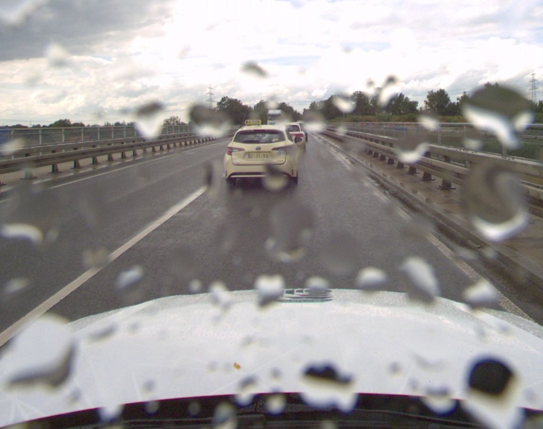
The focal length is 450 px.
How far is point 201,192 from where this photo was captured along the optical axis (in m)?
9.88

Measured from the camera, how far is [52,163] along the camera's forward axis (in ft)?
42.3

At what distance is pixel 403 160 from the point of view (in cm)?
1125

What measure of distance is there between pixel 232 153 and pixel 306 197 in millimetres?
2188

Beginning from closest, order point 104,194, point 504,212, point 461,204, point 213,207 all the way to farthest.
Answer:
1. point 504,212
2. point 461,204
3. point 213,207
4. point 104,194

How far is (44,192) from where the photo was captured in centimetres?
1032

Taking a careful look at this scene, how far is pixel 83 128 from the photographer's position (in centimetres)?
2209

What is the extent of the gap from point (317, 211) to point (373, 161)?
8.16 metres

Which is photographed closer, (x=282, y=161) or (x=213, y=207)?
(x=213, y=207)

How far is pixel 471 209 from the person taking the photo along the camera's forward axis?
695 centimetres

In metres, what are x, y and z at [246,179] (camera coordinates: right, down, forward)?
(-0.54, -0.80, 10.21)

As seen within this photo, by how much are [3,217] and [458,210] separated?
737 cm

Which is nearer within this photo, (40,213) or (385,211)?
(385,211)

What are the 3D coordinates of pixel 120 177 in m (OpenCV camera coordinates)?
(-4.29, -1.10, 13.13)

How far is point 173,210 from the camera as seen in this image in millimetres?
7996

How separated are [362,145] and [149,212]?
470 inches

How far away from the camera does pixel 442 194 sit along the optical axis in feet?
27.4

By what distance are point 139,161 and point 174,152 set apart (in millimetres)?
5087

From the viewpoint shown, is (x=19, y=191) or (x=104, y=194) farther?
(x=19, y=191)

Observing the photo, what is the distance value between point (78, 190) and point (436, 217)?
7.93 meters

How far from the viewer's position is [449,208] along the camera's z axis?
23.4ft

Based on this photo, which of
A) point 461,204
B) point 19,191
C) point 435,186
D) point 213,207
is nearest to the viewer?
point 461,204

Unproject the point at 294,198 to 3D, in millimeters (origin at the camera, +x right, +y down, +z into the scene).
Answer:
(475, -357, 9252)
